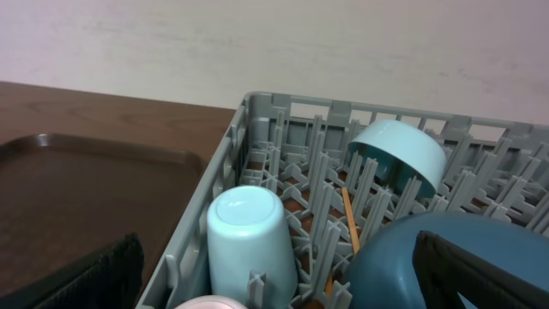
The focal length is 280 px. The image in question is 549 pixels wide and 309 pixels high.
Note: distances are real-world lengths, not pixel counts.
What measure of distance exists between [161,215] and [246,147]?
0.151 metres

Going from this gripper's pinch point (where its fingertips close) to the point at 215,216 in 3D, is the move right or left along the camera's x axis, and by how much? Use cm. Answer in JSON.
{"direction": "left", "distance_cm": 3.9}

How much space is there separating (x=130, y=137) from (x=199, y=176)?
17.2 cm

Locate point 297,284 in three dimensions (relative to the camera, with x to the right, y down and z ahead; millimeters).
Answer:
(22, 115, 242)

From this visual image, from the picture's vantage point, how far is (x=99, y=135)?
1.559ft

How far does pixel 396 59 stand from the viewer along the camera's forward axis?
54.3cm

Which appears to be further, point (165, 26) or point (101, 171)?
point (165, 26)

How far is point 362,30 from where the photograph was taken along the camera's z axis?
0.523 metres

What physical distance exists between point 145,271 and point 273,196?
154 millimetres

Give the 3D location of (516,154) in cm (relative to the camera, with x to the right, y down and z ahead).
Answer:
(39.5, 0.3, 44.4)

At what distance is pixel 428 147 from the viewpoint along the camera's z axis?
302 mm

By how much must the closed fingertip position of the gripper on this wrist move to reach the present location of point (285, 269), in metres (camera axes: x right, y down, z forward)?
(0.010, 0.054, 0.116)

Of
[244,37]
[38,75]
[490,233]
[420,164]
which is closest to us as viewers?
[490,233]

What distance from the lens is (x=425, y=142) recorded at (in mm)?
304

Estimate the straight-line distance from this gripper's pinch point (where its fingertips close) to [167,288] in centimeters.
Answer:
10.9

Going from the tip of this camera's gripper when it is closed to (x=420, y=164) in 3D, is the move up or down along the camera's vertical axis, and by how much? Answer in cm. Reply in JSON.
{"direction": "up", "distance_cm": 2.3}

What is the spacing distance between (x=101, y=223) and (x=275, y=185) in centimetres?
20.6

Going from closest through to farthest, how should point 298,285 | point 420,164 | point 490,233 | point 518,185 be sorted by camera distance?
point 490,233
point 298,285
point 420,164
point 518,185

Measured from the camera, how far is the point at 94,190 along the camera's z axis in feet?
1.159

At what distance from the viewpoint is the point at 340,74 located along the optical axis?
56.8 centimetres

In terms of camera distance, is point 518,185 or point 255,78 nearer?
point 518,185

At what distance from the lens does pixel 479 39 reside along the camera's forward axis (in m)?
0.511

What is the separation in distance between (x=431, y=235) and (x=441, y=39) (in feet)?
1.838

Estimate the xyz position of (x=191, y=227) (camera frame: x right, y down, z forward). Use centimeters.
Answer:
(-5.5, 5.1, 19.1)

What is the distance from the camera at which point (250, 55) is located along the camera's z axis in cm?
56.6

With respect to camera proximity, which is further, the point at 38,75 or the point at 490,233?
the point at 38,75
